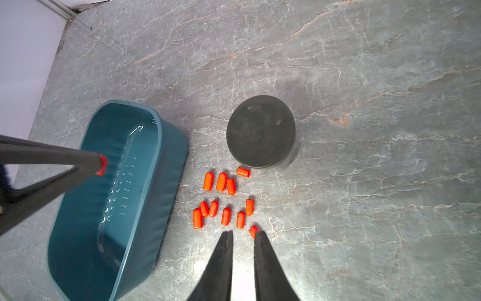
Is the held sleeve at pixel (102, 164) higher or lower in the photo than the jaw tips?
higher
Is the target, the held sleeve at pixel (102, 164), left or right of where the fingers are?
left
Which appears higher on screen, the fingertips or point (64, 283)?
the fingertips
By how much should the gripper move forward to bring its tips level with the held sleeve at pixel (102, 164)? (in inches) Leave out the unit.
2.8
